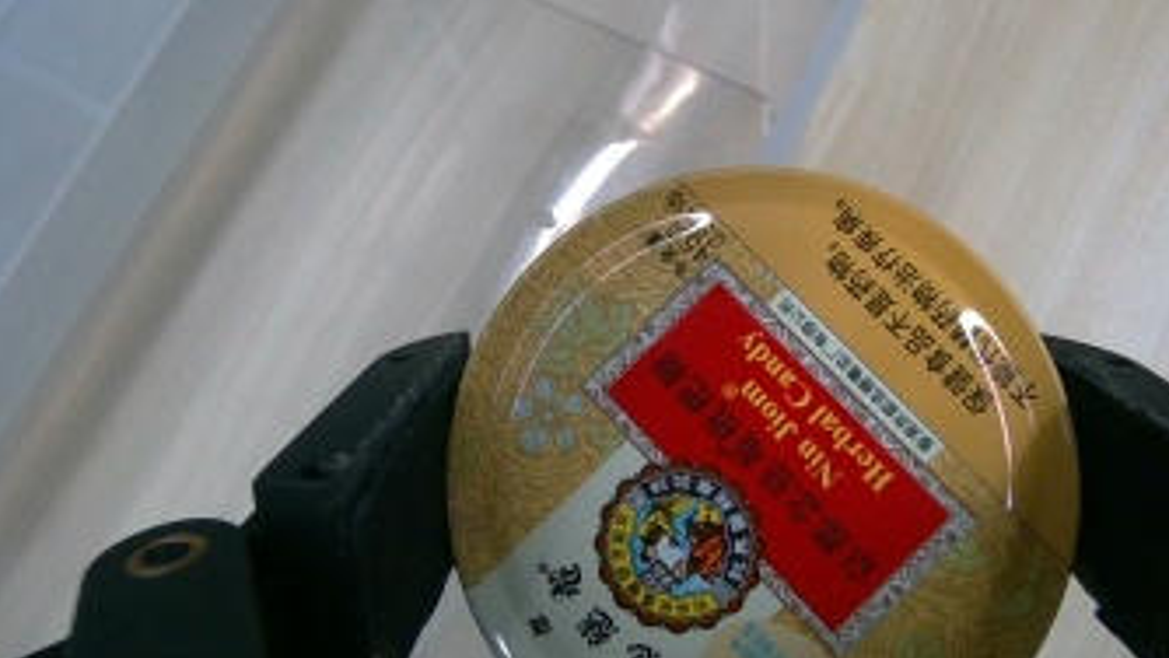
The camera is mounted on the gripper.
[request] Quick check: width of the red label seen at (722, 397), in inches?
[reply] 0.5 inches
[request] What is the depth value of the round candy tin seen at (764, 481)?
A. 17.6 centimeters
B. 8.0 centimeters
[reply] B.
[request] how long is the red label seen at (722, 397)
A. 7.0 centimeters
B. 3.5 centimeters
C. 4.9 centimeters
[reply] B.
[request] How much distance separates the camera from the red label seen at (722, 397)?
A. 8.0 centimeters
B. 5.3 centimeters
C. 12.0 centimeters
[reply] A.
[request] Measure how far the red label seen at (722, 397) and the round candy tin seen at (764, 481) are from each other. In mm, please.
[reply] 10 millimeters
